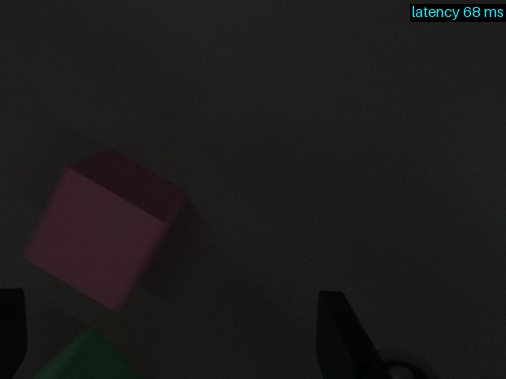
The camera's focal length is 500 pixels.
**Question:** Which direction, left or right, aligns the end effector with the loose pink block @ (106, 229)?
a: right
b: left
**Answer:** b

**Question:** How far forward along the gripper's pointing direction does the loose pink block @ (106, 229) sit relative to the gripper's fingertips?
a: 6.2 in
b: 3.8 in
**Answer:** b

